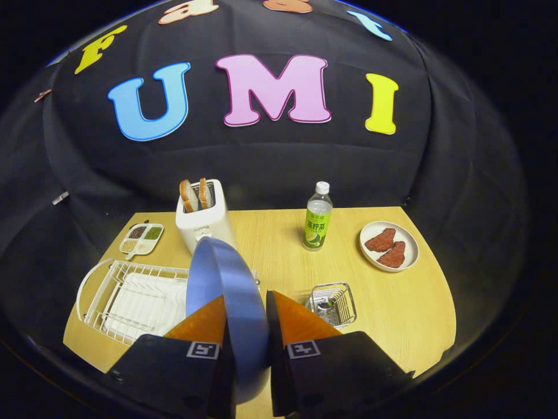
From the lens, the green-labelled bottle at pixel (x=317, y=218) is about 43.7 centimeters away.
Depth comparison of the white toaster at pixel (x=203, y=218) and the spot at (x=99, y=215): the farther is the spot at (x=99, y=215).
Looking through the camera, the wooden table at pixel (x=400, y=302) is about 34.3 centimeters away.
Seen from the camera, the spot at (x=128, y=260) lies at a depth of 44.3 centimeters.
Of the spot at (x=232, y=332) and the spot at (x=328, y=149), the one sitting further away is the spot at (x=328, y=149).
